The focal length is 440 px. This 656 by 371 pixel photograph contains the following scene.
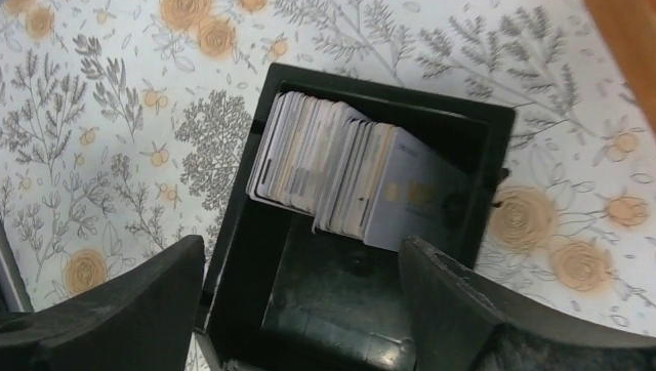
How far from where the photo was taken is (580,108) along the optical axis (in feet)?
0.861

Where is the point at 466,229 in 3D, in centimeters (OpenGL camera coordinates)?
(6.0, -1.9, -19.6)

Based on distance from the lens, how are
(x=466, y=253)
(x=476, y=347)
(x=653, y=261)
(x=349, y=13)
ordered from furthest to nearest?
(x=349, y=13) > (x=653, y=261) > (x=466, y=253) > (x=476, y=347)

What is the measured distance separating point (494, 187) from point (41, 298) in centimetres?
33.3

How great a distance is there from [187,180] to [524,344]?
280mm

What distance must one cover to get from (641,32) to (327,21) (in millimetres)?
177

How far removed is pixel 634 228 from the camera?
24.9 centimetres

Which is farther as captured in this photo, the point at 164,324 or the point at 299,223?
the point at 299,223

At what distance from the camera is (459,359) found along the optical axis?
8.9cm

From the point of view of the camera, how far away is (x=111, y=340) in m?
0.073

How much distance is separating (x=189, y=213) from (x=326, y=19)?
0.539 feet

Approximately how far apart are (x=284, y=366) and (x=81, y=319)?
0.194m

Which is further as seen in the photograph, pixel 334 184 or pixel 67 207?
pixel 67 207

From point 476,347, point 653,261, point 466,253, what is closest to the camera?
point 476,347

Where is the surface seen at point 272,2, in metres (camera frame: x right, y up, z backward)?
(-0.040, 0.130, -0.314)

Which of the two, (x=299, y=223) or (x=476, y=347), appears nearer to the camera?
(x=476, y=347)

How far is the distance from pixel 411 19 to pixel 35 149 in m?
0.306

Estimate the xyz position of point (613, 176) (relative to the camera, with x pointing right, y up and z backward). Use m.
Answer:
(0.159, 0.005, -0.254)

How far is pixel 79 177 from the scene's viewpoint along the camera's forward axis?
0.332 m

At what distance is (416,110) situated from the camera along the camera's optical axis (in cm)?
20.5

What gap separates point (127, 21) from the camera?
34.0 cm

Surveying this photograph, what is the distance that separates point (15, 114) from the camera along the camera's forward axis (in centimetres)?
35.4

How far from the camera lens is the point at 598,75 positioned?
0.861 ft
